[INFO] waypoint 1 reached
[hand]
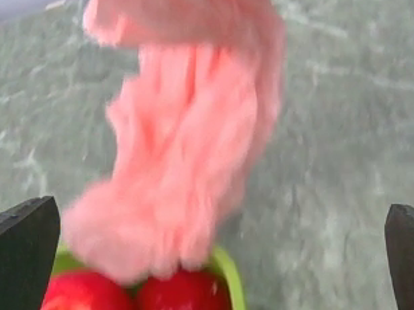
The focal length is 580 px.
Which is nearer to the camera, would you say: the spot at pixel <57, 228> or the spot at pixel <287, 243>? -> spot at pixel <57, 228>
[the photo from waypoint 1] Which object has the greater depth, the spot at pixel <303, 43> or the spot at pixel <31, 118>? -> spot at pixel <31, 118>
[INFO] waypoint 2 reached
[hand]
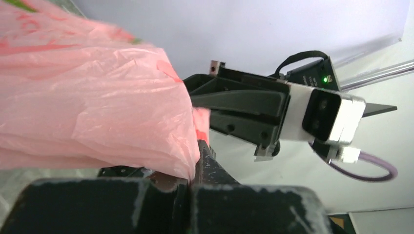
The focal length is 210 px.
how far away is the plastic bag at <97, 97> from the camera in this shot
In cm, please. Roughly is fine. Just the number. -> 10
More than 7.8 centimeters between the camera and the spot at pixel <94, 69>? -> Yes
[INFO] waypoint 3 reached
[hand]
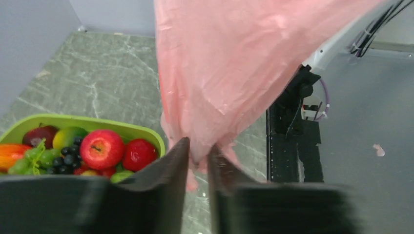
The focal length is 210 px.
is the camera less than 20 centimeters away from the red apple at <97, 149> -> No
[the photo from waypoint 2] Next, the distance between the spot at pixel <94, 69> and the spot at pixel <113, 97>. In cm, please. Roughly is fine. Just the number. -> 2
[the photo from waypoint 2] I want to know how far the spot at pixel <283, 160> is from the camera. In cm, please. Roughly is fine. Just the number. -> 132
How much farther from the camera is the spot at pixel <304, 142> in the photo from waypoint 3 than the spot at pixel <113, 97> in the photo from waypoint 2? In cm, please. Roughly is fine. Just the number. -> 41
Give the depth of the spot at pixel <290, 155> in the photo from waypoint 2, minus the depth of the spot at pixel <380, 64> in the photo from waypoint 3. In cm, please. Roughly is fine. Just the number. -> 60
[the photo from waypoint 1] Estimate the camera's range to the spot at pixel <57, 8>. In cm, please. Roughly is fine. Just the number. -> 80
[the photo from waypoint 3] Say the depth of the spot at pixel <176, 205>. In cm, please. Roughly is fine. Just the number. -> 8
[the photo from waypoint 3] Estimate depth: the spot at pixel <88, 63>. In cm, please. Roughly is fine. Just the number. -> 68
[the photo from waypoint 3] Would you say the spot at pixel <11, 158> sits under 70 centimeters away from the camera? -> Yes
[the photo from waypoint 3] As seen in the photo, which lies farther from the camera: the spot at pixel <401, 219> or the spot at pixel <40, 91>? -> spot at pixel <40, 91>
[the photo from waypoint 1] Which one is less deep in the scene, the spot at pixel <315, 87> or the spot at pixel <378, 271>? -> spot at pixel <378, 271>
